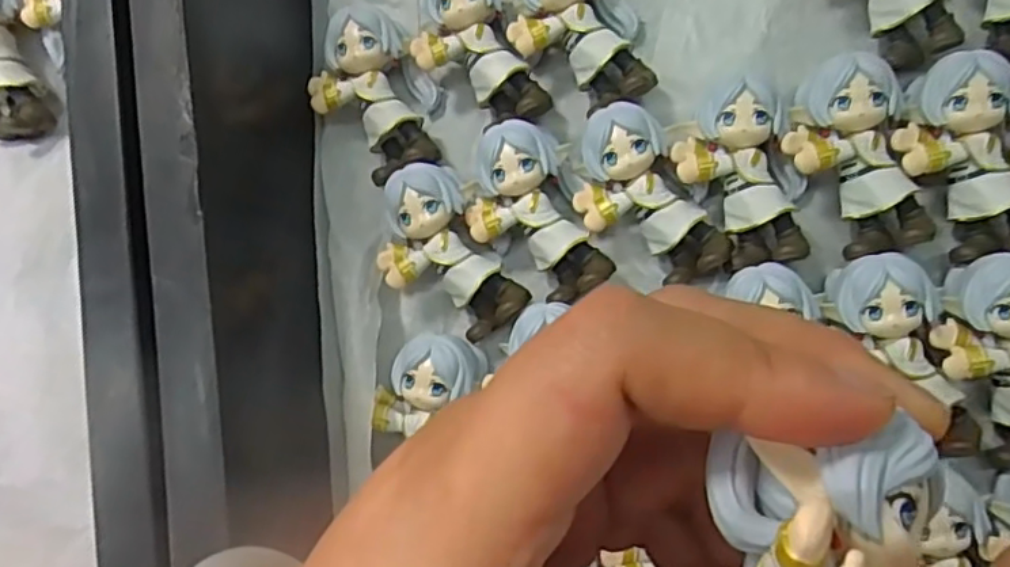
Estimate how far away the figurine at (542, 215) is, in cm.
25.3
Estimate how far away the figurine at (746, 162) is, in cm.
24.3
